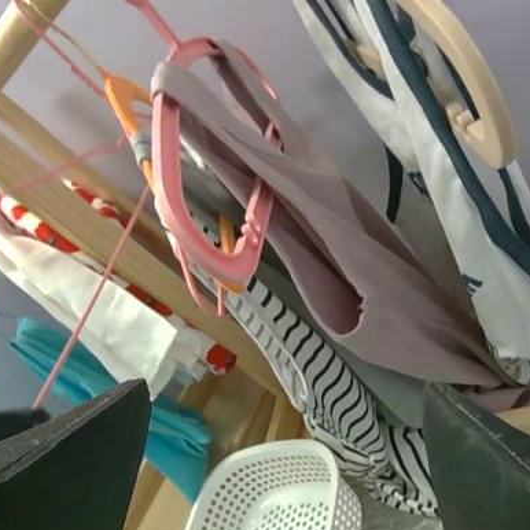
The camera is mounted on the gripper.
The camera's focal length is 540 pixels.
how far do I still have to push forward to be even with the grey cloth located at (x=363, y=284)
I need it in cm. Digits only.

19.5

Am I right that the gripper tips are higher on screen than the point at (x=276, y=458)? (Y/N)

Y

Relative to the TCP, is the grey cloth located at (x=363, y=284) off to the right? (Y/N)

Y

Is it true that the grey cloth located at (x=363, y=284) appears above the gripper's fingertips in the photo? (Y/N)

Y

